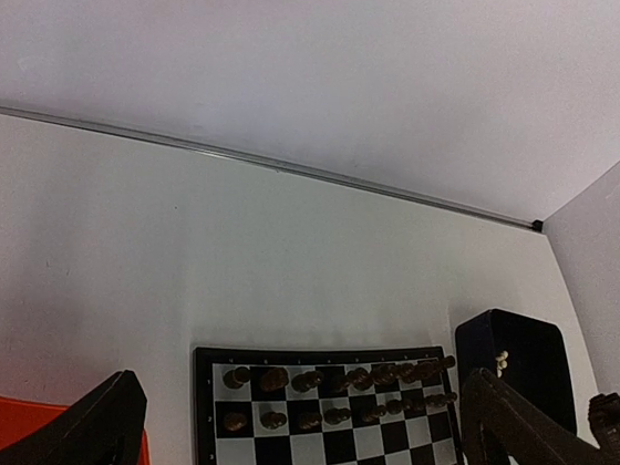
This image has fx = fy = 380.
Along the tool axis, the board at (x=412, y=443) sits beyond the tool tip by 0.123 metres.
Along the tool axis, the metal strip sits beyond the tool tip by 0.345 metres.
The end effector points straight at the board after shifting 0.111 metres right and 0.263 metres down.
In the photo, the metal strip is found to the left of the gripper.
